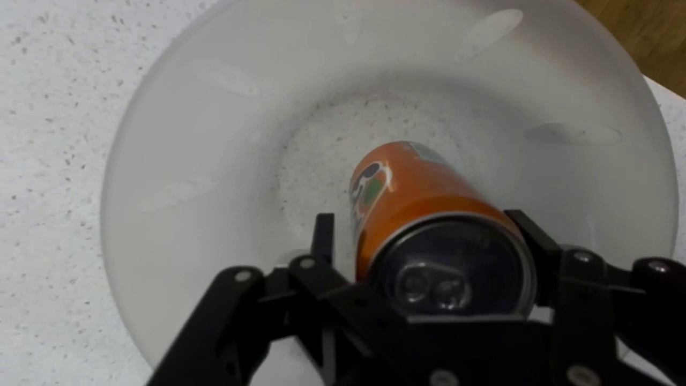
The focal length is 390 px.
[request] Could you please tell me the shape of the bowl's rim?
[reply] The bowl's rim is round.
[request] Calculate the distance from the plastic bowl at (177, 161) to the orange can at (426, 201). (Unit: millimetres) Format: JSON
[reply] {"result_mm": 144}
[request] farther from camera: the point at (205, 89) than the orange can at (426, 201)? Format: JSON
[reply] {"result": true}
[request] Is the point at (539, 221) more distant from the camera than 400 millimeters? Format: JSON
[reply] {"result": false}
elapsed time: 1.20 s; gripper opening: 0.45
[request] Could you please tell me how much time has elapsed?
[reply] The elapsed time is 1.20 s.
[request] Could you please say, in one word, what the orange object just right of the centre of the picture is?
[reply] Can
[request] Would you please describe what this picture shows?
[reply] A black gripper is at an orange drink can in a translucent, whitish bowl on a white speckled surface.
